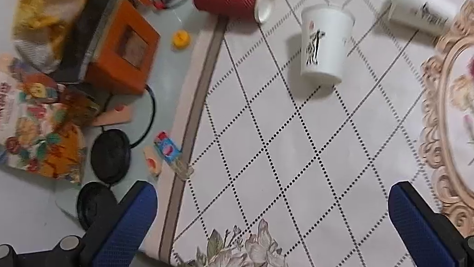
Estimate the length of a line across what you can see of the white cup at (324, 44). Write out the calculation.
Physical span ≈ 5.6 cm
Edge pixels: (302, 44), (346, 44)
Apparent span = 346 - 302 = 44 px
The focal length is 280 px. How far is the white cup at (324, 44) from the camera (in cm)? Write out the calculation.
Depth = focal length × physical span / apparent span = 280 × 5.6 / 44 = 35.6 cm
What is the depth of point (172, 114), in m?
0.413
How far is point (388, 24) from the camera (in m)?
0.391
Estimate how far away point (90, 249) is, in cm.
6.7
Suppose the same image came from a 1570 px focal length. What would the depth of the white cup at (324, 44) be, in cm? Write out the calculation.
Depth = focal length × physical span / apparent span = 1570 × 5.6 / 44 = 199.8 cm
